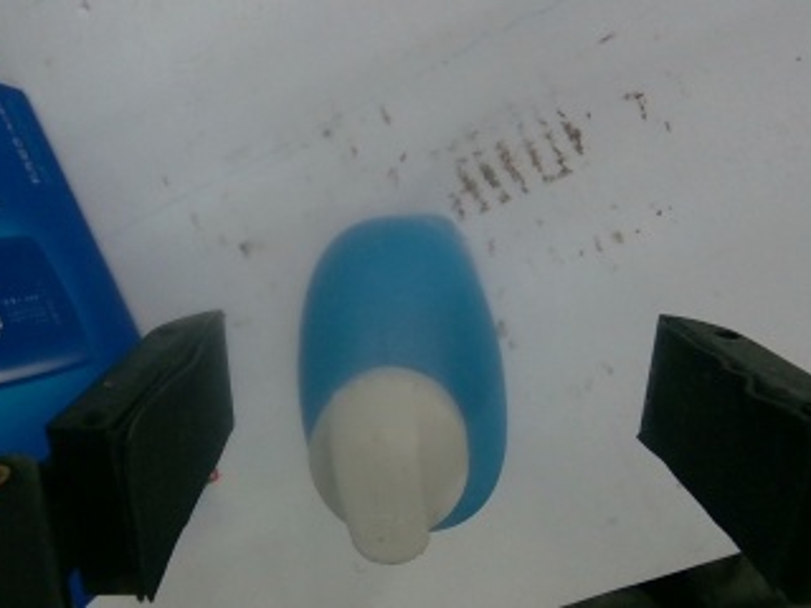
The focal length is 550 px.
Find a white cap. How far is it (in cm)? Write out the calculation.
Position in the image: (389, 454)
Endpoints: (345, 385), (437, 524)
Apparent span = √((437 − 345)² + (524 − 385)²) = 167 px
Real span ≈ 3.4 cm
Distance = focal length × real span / apparent span = 550 × 3.4 / 167 = 11.2 cm
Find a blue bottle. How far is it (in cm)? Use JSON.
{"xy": [401, 368], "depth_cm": 12.2}
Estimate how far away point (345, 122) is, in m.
0.286
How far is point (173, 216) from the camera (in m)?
0.305
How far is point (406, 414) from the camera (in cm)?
11.1
